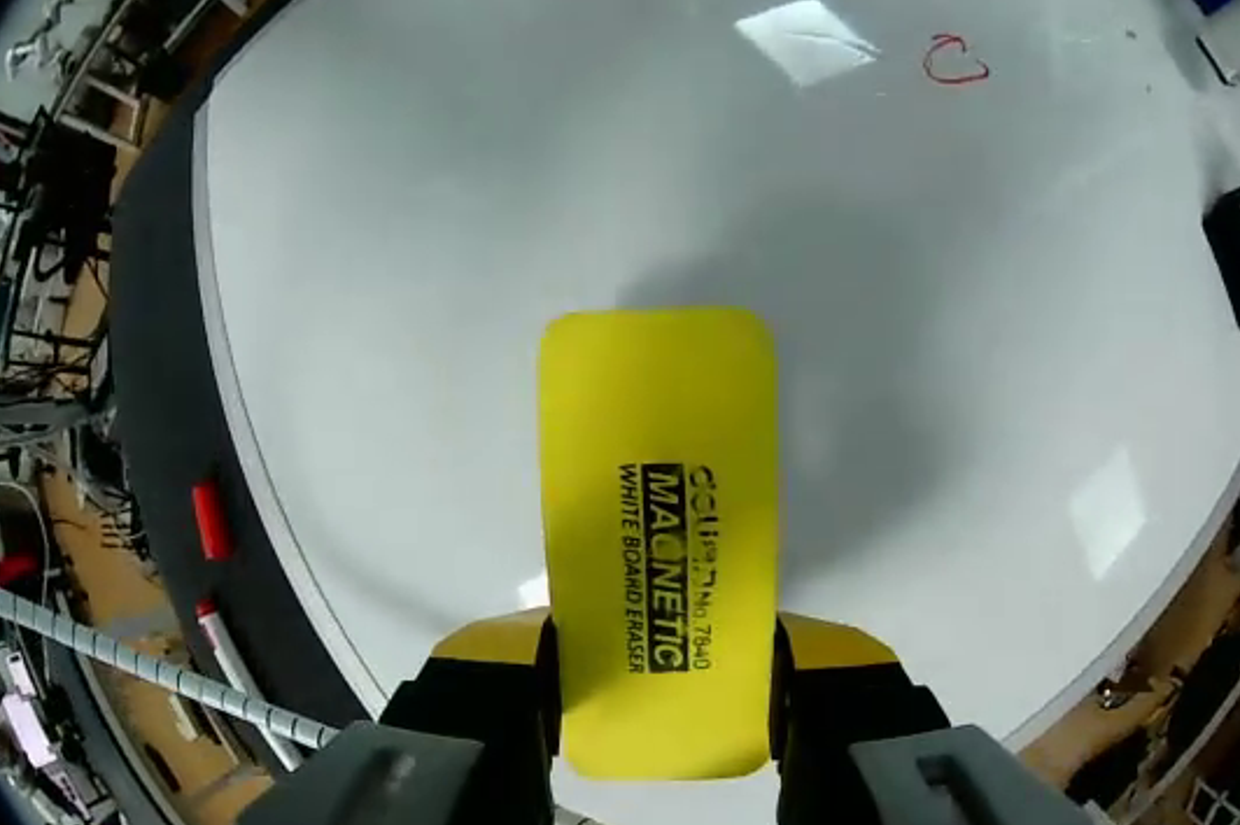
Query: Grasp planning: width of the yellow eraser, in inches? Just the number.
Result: 1.7
